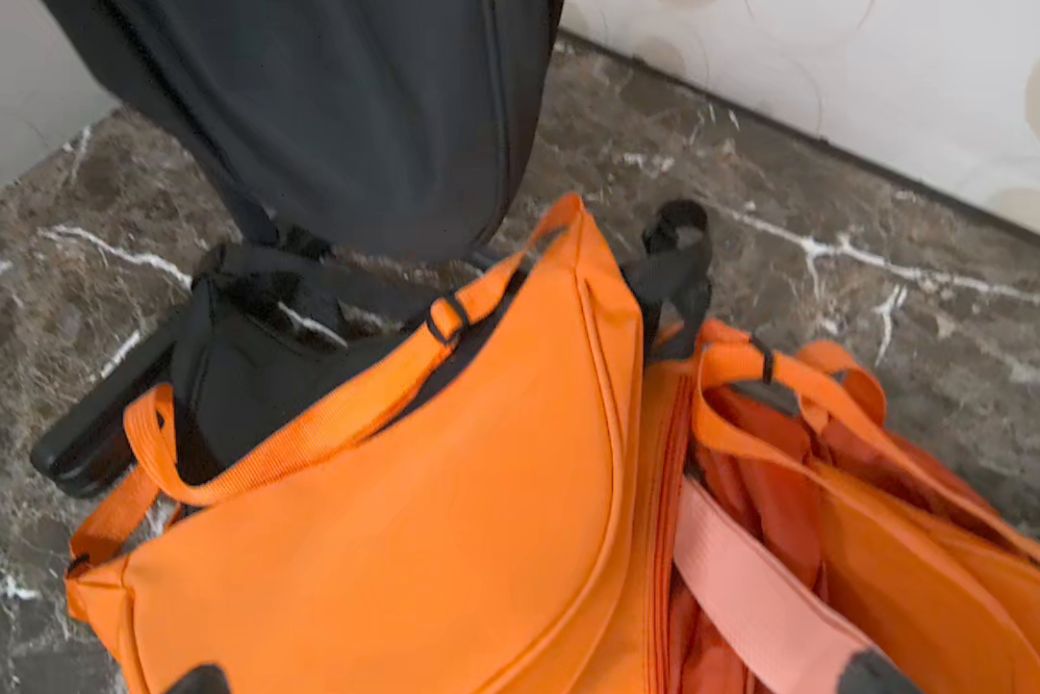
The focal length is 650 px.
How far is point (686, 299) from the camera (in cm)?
34.5
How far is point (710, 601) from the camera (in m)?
0.295
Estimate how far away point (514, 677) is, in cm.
23.0
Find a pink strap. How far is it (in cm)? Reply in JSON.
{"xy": [792, 639], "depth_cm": 26.3}
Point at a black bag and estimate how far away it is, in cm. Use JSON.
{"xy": [323, 13], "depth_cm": 23.5}
